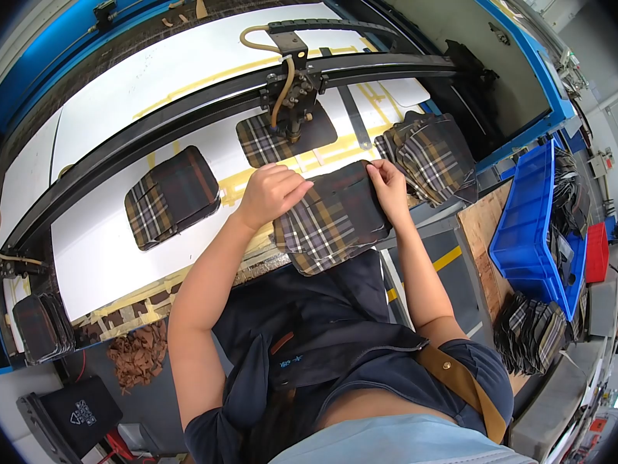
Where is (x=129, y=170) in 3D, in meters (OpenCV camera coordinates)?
(-0.383, -0.130, 0.388)

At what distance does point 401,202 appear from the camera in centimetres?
40.6

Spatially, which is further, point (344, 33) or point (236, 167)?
point (344, 33)

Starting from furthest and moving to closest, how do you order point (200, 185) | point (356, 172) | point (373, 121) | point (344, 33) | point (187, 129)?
point (344, 33)
point (373, 121)
point (356, 172)
point (200, 185)
point (187, 129)

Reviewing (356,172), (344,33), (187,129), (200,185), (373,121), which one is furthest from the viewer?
(344,33)

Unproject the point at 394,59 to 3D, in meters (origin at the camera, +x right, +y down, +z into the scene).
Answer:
(0.172, -0.346, 0.361)

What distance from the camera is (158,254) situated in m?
0.385

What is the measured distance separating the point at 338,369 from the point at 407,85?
0.679m

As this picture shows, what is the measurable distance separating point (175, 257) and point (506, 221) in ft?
2.748

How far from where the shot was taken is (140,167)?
15.66 inches

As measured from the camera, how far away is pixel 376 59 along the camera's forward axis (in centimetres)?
35.3

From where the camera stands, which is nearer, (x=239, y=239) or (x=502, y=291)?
(x=239, y=239)

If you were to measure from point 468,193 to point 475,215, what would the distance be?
0.268ft

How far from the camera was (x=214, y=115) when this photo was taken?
1.018 feet

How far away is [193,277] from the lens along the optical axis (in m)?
0.341

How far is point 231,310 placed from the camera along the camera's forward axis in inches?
23.85

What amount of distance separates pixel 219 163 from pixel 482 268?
0.687 metres

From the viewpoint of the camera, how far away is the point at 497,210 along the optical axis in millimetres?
549

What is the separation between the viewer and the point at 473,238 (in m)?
0.522

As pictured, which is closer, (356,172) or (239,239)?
(239,239)

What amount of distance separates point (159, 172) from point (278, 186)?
0.849 feet

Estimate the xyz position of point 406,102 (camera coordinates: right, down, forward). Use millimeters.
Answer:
(258, -340, 522)

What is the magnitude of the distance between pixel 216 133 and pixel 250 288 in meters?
0.437
